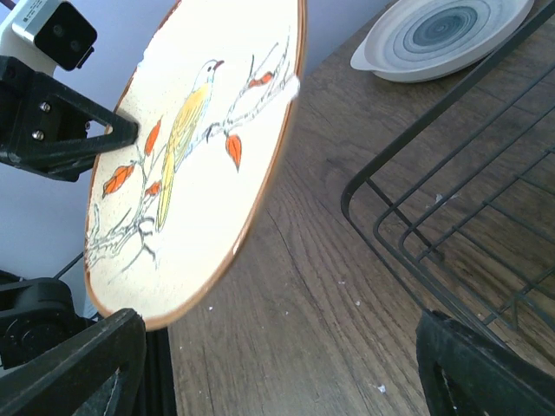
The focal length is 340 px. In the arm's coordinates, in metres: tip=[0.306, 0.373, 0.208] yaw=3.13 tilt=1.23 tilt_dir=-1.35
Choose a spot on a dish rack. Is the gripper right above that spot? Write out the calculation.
Dish rack: pixel (444, 229)
Where the gripper would land: below the picture
Gap right in the picture ≈ 0.046 m
Gap up in the picture ≈ 0.140 m
Picture right, in the arm's axes = (cos(yaw), sin(yaw)) = (cos(3.13), sin(3.13)) = (-1.000, 0.012)
Picture up, in the arm's axes = (-sin(yaw), cos(yaw)) = (-0.012, -1.000)
Move = gap right * picture right + gap up * picture up = 0.046 * (-1.000, 0.012) + 0.140 * (-0.012, -1.000) = (-0.048, -0.139) m
Goal = tip + move = (0.306, 0.373) + (-0.048, -0.139) = (0.258, 0.234) m
Distance to move = sqrt((-0.048)^2 + (-0.139)^2) = 0.147 m
Lined up (within 0.02 m)? 0.147 >= 0.02, so no
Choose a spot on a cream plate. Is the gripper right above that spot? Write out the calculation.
Cream plate: pixel (174, 199)
Where the gripper would land: below the picture
Gap right in the picture ≈ -0.068 m
Gap up in the picture ≈ 0.084 m
Picture right, in the arm's axes = (cos(yaw), sin(yaw)) = (cos(3.13), sin(3.13)) = (-1.000, 0.012)
Picture up, in the arm's axes = (-sin(yaw), cos(yaw)) = (-0.012, -1.000)
Move = gap right * picture right + gap up * picture up = -0.068 * (-1.000, 0.012) + 0.084 * (-0.012, -1.000) = (0.067, -0.085) m
Goal = tip + move = (0.306, 0.373) + (0.067, -0.085) = (0.373, 0.288) m
Distance to move = sqrt(0.067^2 + (-0.085)^2) = 0.108 m
Lined up (within 0.02 m)? 0.108 >= 0.02, so no
